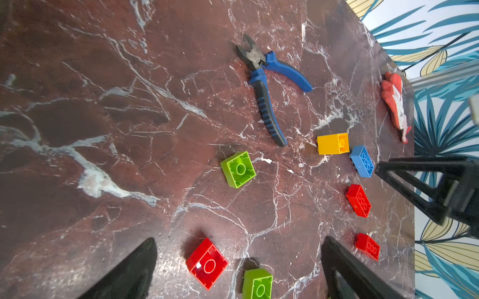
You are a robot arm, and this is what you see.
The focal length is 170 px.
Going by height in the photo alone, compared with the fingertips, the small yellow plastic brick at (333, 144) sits higher.
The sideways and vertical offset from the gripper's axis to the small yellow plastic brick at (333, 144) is 165mm to the right and 38mm down.
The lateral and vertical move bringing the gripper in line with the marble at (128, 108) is 109mm to the left and 47mm up.
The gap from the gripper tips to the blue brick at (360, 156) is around 369mm.
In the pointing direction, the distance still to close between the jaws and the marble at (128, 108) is 103mm.
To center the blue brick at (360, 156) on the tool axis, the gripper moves 258mm to the right and 86mm down.
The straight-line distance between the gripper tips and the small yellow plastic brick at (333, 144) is 264mm.
